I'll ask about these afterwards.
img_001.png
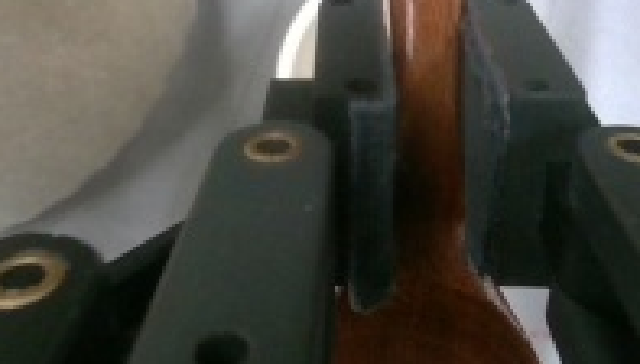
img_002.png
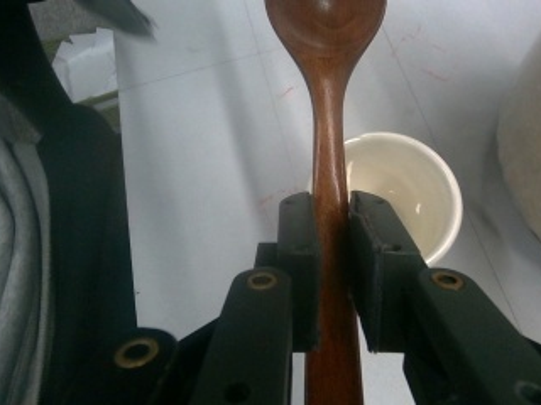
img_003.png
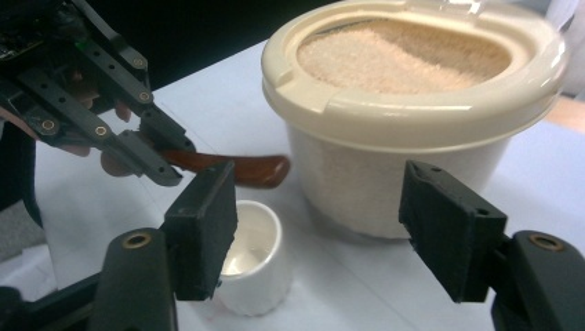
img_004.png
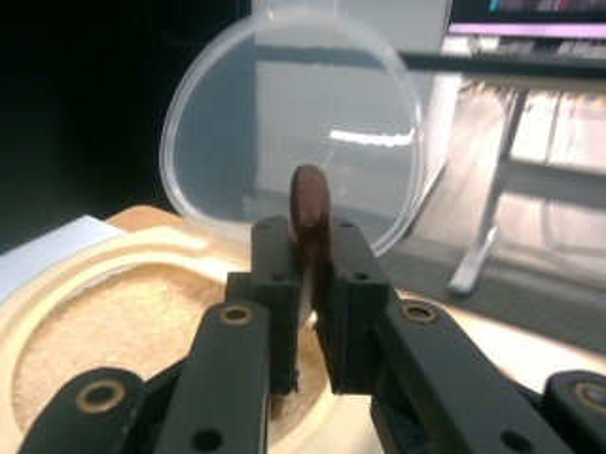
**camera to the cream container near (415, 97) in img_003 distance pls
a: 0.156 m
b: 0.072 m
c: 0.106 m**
a

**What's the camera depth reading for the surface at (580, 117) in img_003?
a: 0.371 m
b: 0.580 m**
a

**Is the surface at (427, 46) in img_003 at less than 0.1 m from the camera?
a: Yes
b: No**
b

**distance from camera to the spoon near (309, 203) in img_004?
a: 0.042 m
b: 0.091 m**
b

